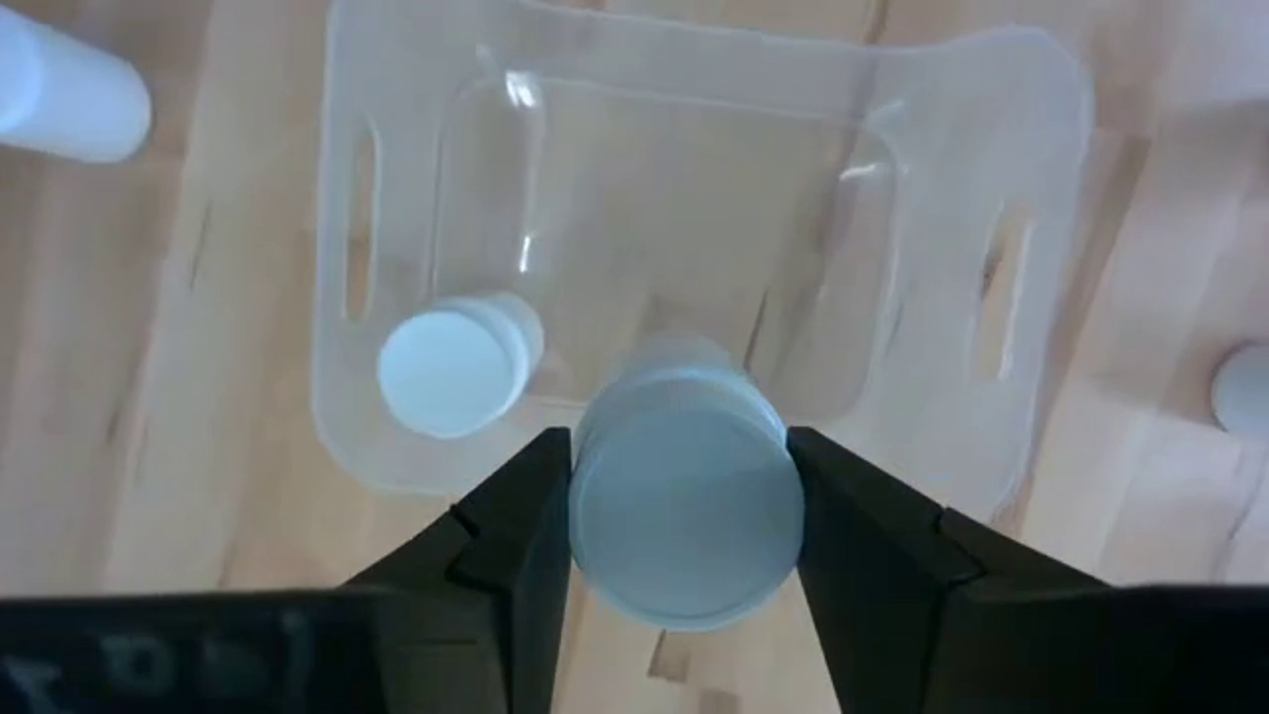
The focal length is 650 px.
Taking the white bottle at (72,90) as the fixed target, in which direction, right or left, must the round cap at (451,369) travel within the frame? left
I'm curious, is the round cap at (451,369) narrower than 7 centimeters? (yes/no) yes
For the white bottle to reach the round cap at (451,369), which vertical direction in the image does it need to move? down
